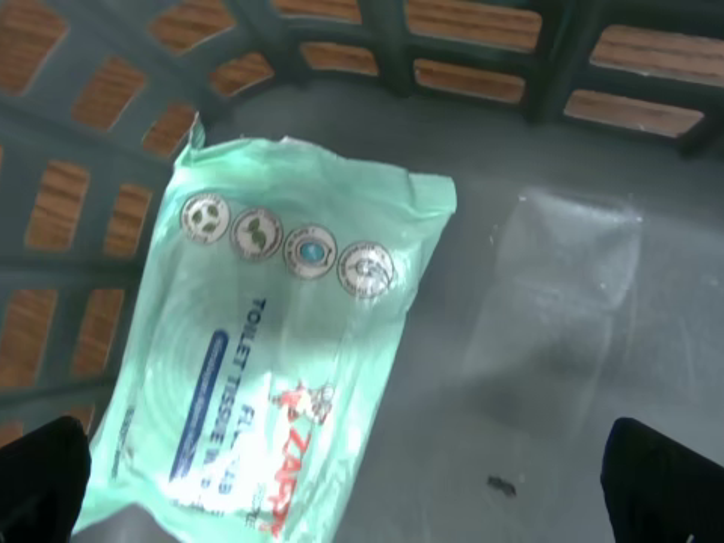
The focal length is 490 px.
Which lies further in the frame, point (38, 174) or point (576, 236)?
point (576, 236)

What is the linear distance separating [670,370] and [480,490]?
0.060 metres

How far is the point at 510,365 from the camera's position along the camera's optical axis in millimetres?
138

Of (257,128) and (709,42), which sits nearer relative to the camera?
(709,42)

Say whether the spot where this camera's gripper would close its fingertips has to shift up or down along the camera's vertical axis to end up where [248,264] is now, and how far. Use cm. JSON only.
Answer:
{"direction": "up", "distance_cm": 3.6}

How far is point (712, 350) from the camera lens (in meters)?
0.127

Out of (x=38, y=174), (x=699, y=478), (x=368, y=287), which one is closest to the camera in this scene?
(x=699, y=478)

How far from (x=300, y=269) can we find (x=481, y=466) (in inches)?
2.97

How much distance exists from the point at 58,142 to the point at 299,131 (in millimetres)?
63

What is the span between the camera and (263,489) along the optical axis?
0.138 m

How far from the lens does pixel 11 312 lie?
0.370ft

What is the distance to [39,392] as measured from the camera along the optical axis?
0.126 meters

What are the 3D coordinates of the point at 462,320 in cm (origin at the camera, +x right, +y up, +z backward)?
(2.8, -1.4, -14.0)

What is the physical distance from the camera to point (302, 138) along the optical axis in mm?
143

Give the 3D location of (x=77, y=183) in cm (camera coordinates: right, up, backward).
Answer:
(-7.0, 2.2, -11.7)

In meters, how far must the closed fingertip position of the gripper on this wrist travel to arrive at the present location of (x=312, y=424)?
0.043

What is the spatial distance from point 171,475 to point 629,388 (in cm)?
12.9

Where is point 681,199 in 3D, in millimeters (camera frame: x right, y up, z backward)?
(79, 18, -124)

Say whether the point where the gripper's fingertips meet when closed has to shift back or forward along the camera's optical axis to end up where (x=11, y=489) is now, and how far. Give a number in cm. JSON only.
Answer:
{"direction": "back", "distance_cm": 2.4}

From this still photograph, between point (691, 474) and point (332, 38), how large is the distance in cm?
10.8

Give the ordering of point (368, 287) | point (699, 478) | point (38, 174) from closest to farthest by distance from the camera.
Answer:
1. point (699, 478)
2. point (38, 174)
3. point (368, 287)

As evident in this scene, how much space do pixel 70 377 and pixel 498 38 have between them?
0.451 ft

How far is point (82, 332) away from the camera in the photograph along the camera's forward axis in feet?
0.435

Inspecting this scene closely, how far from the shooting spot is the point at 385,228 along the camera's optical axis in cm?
13.5

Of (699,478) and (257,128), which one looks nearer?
(699,478)

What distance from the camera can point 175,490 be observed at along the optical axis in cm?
14.0

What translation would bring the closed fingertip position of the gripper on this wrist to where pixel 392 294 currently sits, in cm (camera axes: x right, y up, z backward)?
(1.4, 2.8, -3.9)
